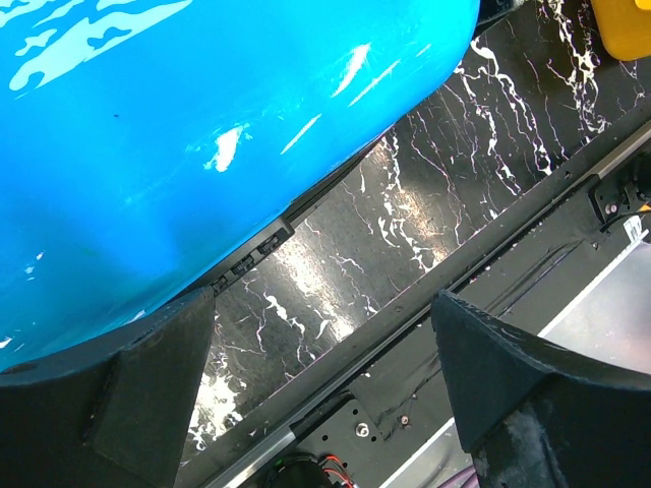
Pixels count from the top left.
How much is the distance from pixel x=544, y=89 to pixel x=117, y=337 (mm)? Digits only.
564
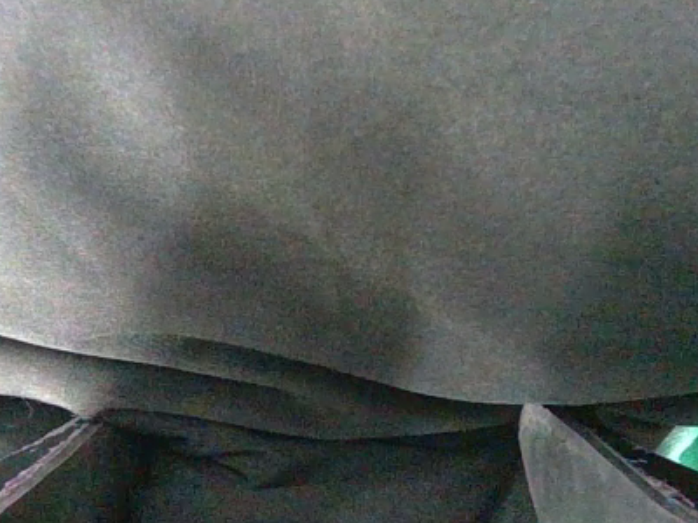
How much is the distance from pixel x=505, y=326 to pixel x=683, y=77 (mm)? Digits only.
42
